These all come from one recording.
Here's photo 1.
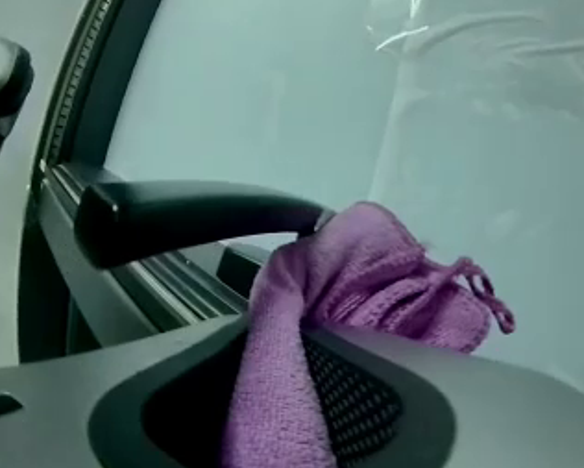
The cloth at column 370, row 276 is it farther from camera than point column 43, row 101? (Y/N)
N
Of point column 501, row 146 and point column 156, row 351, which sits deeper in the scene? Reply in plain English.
Point column 501, row 146, I'd say.
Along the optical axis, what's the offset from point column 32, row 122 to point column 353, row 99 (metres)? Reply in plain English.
Looks like -0.148 metres.
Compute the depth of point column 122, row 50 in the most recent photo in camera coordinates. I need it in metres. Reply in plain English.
The camera is 0.316 metres from point column 122, row 50 in the most recent photo.
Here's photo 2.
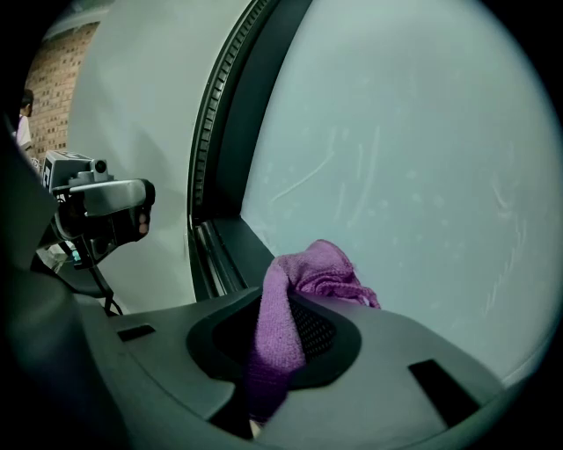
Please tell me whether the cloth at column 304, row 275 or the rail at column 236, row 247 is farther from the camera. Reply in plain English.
The rail is further.
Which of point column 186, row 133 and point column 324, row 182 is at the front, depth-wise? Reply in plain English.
Point column 324, row 182 is the nearer one.
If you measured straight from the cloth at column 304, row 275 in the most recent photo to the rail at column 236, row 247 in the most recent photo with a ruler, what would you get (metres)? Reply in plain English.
Best guess: 0.095 metres.
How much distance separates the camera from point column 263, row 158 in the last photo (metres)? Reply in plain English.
Approximately 0.182 metres.
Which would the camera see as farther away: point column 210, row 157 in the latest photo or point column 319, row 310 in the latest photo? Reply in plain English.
That's point column 210, row 157 in the latest photo.
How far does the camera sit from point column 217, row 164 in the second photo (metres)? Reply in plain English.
Around 0.179 metres.
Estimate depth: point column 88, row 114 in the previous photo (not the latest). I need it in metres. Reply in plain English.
Roughly 0.318 metres from the viewpoint.
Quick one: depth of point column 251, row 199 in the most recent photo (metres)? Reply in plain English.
Roughly 0.212 metres from the viewpoint.
